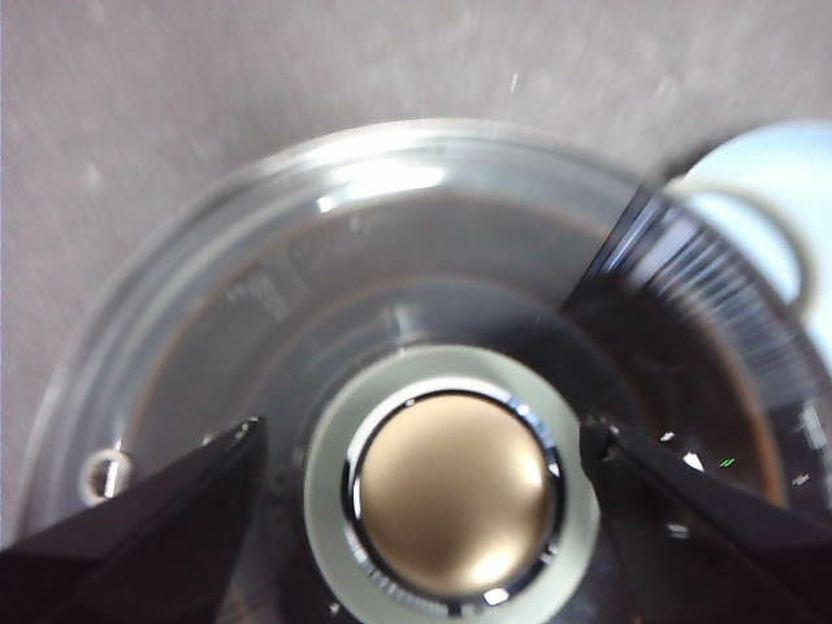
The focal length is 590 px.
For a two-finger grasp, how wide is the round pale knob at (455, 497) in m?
0.038
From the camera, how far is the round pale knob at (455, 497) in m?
0.117
